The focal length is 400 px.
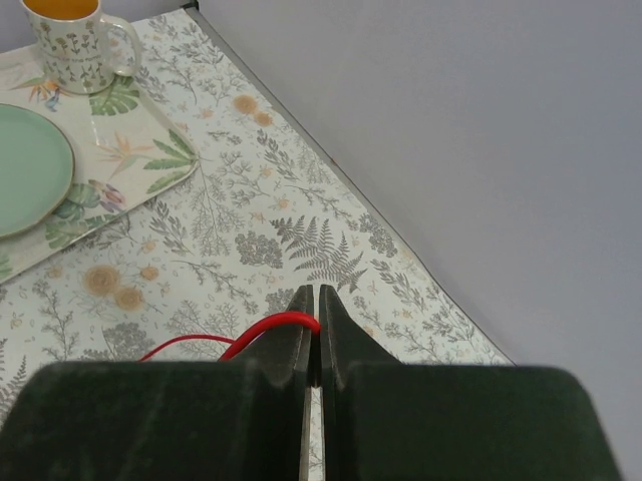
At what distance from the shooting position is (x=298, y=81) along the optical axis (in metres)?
0.637

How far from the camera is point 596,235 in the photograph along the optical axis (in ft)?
1.358

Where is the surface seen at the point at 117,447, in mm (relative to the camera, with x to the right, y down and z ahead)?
(-16, 16, 30)

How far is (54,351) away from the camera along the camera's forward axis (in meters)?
0.435

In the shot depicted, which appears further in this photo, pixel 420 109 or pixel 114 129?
pixel 114 129

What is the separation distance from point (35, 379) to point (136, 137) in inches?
23.98

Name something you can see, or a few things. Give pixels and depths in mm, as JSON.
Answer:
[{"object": "mug", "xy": [70, 35], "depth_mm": 488}, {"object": "plate", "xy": [25, 170], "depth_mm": 489}]

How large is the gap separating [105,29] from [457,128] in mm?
477

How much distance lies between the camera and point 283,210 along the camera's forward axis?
0.587m

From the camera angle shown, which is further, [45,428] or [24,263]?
[24,263]

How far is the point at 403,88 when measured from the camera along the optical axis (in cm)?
49.9

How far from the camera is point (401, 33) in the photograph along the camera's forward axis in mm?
463

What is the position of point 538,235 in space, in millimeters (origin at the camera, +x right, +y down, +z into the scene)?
(257, -11, 464)

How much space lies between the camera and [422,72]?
46.8 centimetres

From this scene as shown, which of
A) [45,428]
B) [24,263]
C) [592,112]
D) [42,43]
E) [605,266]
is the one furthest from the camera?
[42,43]

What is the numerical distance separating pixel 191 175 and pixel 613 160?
0.507 meters

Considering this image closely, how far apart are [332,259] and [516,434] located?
0.545 m

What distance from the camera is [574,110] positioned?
370 millimetres
